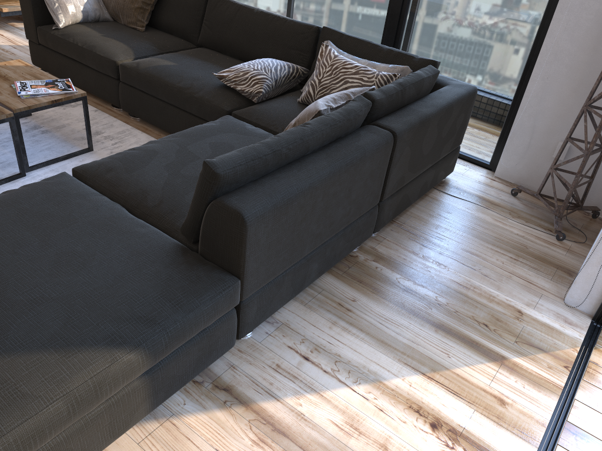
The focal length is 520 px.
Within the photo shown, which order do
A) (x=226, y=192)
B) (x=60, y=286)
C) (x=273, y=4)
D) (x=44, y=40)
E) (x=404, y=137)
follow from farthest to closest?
1. (x=273, y=4)
2. (x=44, y=40)
3. (x=404, y=137)
4. (x=226, y=192)
5. (x=60, y=286)

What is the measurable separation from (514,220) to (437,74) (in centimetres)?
92

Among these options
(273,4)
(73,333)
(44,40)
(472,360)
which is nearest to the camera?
(73,333)

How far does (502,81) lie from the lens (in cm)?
318

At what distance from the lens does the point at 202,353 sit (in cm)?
171

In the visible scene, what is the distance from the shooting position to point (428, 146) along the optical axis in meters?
2.65

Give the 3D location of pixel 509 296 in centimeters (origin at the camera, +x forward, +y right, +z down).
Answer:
(235, 94, 29)

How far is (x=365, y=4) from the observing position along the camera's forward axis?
3.51m

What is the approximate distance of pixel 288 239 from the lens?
6.15 ft

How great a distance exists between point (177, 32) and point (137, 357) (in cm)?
301

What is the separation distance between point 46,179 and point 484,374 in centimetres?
186

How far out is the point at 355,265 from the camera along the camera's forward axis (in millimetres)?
2412

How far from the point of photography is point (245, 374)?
5.99 feet

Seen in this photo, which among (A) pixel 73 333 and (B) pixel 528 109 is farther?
(B) pixel 528 109

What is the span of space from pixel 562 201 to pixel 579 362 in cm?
120

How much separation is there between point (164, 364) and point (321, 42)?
2307 mm

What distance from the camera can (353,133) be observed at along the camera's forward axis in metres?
2.20

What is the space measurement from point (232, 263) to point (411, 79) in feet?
4.59

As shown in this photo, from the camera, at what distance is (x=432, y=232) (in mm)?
2716

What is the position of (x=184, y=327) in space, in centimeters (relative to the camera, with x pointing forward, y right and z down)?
(156, -35, 28)

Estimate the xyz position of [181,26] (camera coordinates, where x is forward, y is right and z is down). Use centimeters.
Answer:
(376, -86, -149)

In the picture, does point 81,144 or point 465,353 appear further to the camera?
point 81,144

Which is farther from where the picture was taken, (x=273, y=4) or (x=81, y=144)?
(x=273, y=4)
